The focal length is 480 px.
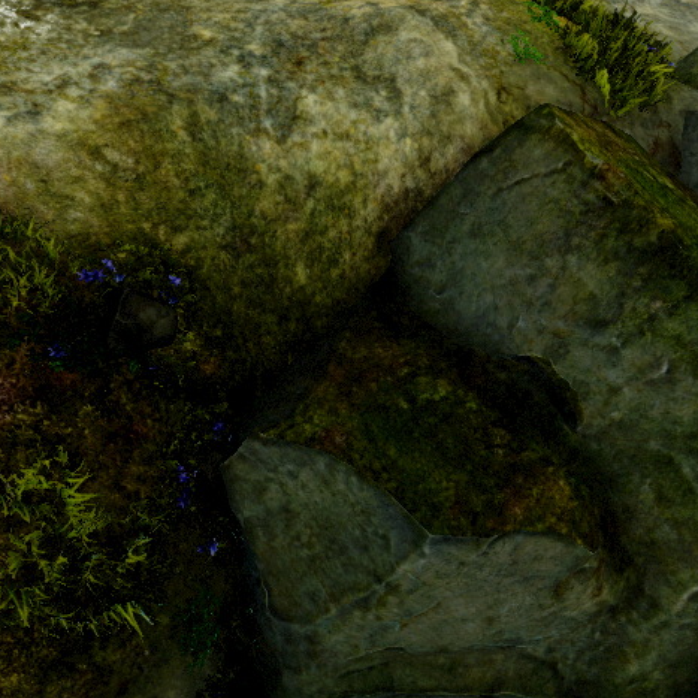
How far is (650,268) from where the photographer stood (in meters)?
4.01

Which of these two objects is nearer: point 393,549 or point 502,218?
point 393,549

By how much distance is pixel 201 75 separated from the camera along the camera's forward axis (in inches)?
206

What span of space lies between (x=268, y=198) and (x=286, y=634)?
14.9 ft

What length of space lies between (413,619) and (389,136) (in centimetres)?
495

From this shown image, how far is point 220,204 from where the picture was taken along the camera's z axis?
16.1 feet

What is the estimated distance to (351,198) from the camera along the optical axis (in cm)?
539

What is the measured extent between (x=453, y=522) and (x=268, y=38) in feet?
18.4

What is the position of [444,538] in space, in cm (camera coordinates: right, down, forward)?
(72, 147, 362)

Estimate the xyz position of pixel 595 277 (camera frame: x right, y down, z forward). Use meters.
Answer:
(2.06, -0.58, 4.18)

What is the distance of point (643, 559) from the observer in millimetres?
4250

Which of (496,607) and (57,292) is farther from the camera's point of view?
(496,607)

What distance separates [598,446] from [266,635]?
3.84 meters

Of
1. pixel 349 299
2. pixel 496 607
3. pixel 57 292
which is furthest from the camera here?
pixel 349 299

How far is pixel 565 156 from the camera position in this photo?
433 cm

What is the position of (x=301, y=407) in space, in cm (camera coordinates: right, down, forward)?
(-44, 54, 427)

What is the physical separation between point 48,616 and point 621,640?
16.0ft

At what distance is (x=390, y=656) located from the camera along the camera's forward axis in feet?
15.0

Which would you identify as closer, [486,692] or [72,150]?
[72,150]

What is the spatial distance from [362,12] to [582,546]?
246 inches

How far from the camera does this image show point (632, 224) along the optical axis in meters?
4.13

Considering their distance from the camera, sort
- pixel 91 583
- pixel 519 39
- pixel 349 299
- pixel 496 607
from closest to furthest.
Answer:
pixel 91 583
pixel 496 607
pixel 349 299
pixel 519 39

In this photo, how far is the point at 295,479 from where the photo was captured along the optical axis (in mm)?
4188
